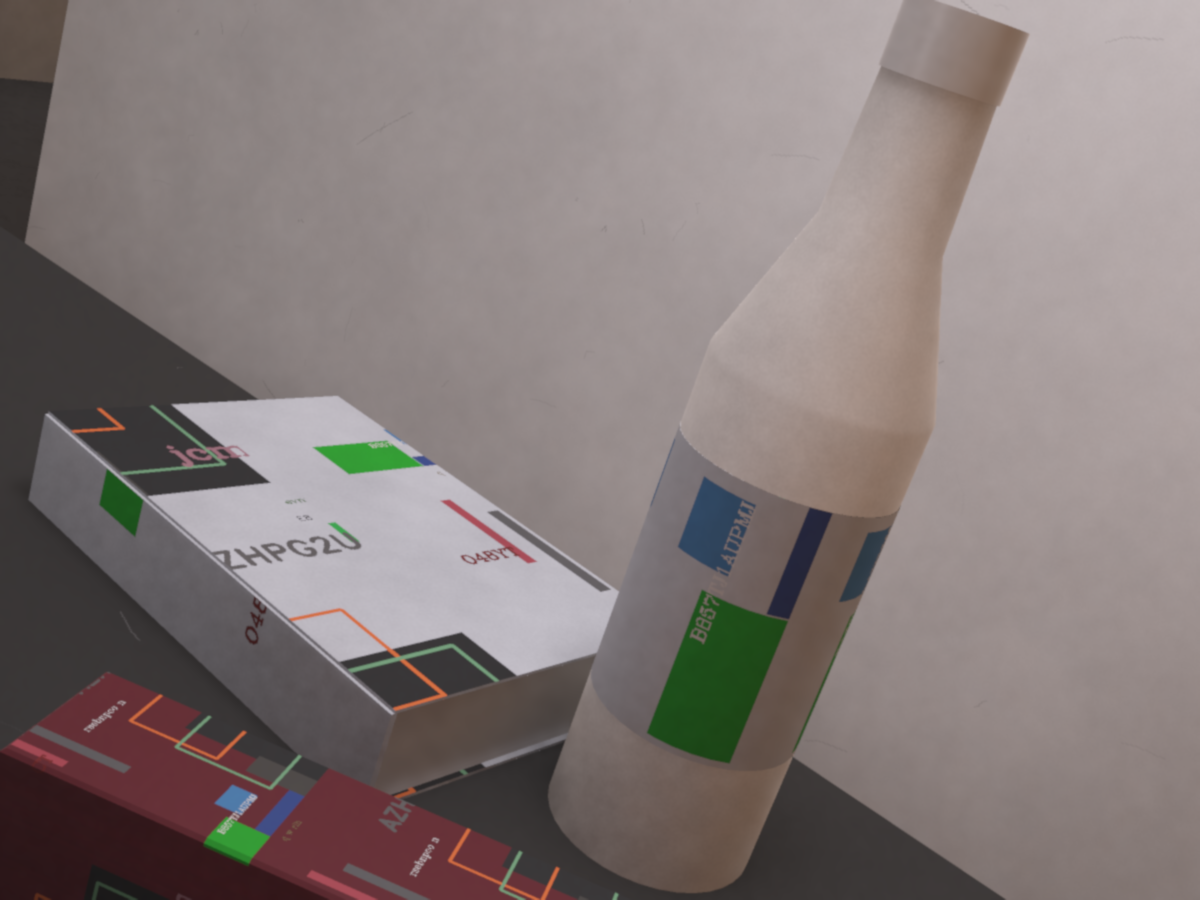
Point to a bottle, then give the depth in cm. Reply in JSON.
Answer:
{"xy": [783, 483], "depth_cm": 33.1}

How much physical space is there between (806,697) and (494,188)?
0.469 meters

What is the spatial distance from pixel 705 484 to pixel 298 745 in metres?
0.132

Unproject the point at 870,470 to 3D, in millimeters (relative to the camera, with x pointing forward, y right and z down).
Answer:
(332, 64, 5)

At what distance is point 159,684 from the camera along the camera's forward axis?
385mm

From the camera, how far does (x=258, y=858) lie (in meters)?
0.261

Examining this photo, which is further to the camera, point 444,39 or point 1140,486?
point 444,39

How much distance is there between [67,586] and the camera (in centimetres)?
41.5

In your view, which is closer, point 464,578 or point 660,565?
point 660,565

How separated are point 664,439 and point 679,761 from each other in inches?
14.56

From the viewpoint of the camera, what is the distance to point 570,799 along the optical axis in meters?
0.379

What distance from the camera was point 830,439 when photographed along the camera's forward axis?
0.327 metres

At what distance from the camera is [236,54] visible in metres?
0.877

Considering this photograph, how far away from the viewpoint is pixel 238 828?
267 mm

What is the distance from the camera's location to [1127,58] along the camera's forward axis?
0.568 metres

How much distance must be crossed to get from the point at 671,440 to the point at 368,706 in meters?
0.379

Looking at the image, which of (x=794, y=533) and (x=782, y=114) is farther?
(x=782, y=114)

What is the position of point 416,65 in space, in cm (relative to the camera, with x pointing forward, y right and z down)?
(79.1, -10.4, -21.7)
